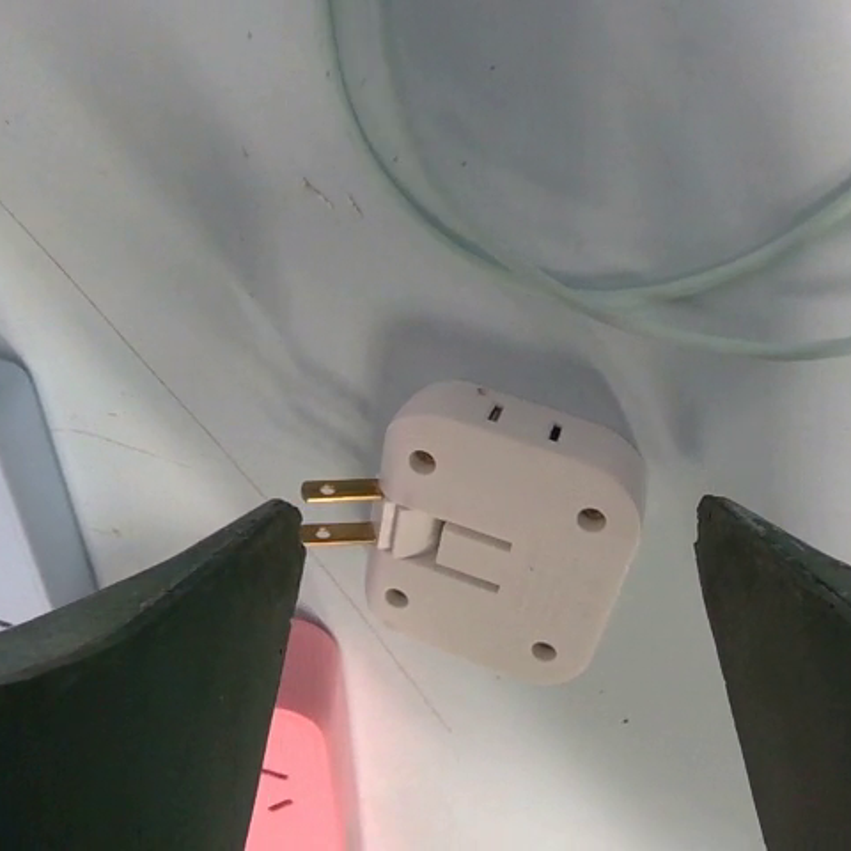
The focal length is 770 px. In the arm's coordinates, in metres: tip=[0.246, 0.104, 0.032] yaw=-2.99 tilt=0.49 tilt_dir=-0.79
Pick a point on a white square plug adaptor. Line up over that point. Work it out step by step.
White square plug adaptor: at (502, 532)
Spot straight below the gripper: (502, 508)
Gap right in the image ≈ 0.000 m
Gap up in the image ≈ -0.006 m
Image right, in the arm's axes = (cos(yaw), sin(yaw)) = (cos(-2.99), sin(-2.99)) = (-0.989, -0.151)
Image up, in the arm's axes = (-sin(yaw), cos(yaw)) = (0.151, -0.989)
Move = gap right · image right + gap up · image up = 0.000 · (-0.989, -0.151) + (-0.006) · (0.151, -0.989) = (-0.001, 0.006) m
Target = tip + move = (0.246, 0.104) + (-0.001, 0.006) = (0.245, 0.110) m
Distance to move = √((-0.001)² + 0.006²) = 0.006 m
Already lined up (within 0.02 m)? 0.006 < 0.02, so yes
